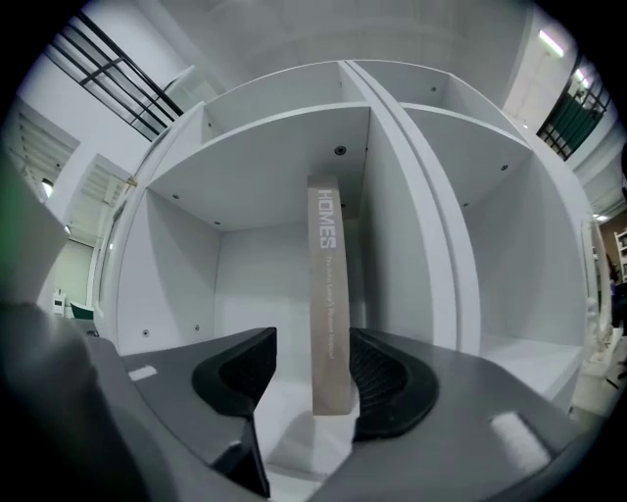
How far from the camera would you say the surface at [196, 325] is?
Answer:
28.0 cm
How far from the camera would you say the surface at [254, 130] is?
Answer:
14.0 cm
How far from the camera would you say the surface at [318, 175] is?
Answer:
18.1 cm
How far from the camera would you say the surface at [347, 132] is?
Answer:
14.4 cm
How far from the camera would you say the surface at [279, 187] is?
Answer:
24.0 cm
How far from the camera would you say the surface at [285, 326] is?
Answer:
30.1 cm
